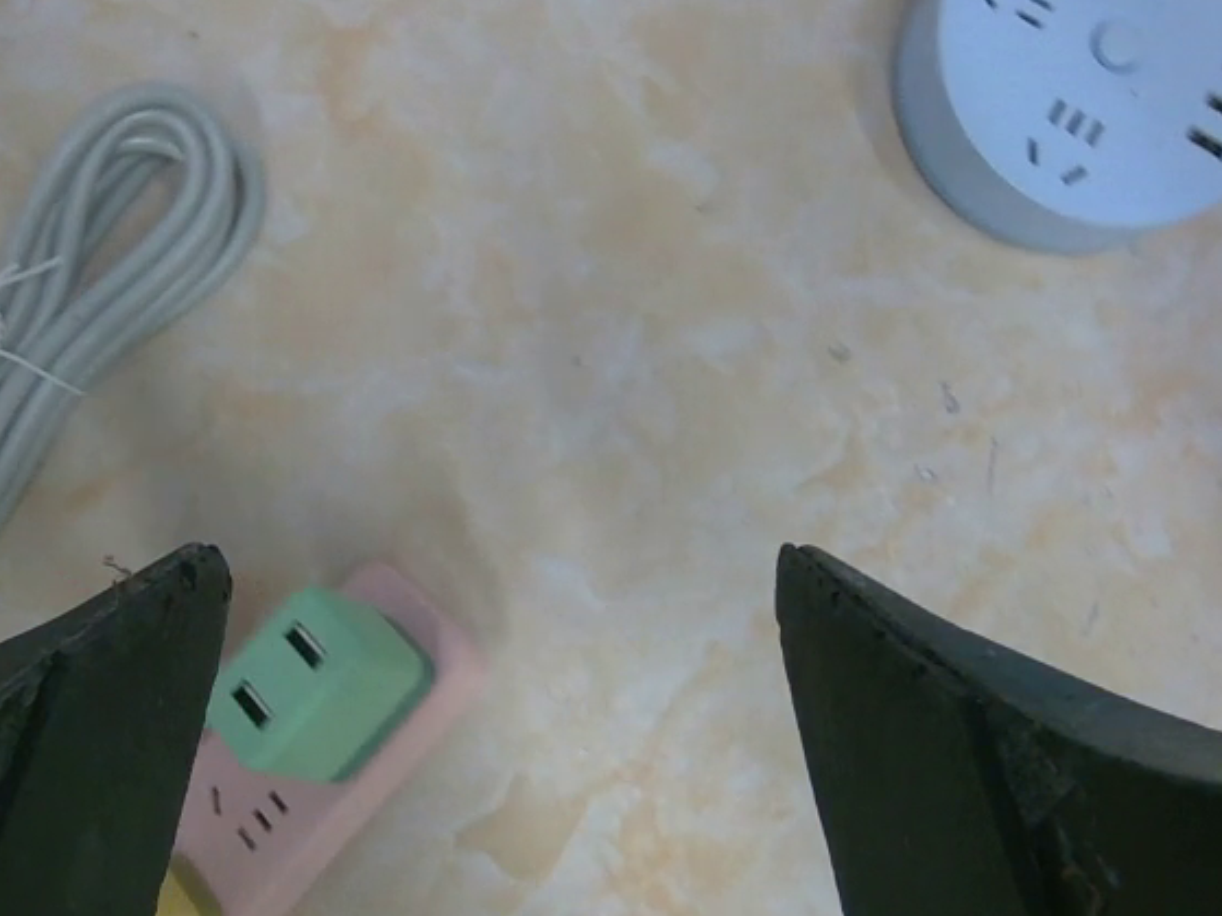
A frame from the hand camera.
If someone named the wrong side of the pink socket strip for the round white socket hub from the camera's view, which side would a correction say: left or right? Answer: right
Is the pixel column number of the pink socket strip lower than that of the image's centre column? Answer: yes
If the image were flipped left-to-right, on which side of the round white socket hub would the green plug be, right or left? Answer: right
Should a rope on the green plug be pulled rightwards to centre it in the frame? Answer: yes
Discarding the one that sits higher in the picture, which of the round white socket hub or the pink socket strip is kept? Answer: the pink socket strip
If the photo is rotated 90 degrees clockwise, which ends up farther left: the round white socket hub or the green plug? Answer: the green plug
